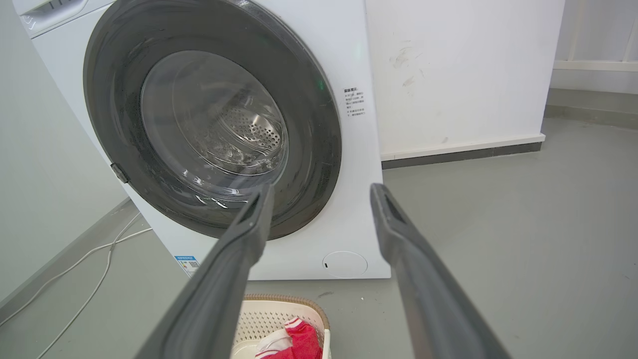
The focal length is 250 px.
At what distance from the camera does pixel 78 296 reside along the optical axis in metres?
0.873

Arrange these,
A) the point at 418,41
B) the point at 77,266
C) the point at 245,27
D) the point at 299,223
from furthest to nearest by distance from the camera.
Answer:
1. the point at 77,266
2. the point at 418,41
3. the point at 299,223
4. the point at 245,27

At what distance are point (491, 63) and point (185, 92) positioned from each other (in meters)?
0.970

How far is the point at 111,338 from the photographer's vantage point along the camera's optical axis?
69.9 centimetres

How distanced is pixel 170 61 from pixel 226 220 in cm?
32.9

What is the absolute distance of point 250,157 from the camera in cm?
56.4

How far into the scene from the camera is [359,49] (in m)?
0.360

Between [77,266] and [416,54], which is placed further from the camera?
[77,266]

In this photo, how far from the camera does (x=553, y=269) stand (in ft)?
1.909

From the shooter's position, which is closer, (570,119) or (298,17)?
(298,17)

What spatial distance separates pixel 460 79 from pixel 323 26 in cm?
75.6

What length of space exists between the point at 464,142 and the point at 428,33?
453mm

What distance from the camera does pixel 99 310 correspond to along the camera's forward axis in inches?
31.46

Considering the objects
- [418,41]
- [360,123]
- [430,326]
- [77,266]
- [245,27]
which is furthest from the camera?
[77,266]

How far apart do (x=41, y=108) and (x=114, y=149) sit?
0.896m

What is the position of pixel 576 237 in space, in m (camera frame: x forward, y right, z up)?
(0.636, 0.709, -0.159)

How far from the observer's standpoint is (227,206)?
552 mm

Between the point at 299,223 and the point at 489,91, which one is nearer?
the point at 299,223

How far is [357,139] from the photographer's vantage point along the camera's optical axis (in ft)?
1.436

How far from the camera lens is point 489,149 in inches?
39.62

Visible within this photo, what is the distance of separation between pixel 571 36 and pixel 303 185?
1.501m

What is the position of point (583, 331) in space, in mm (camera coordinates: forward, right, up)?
(462, 545, -311)

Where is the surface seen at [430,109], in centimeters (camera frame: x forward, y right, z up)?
(95.7, 44.8, 27.0)
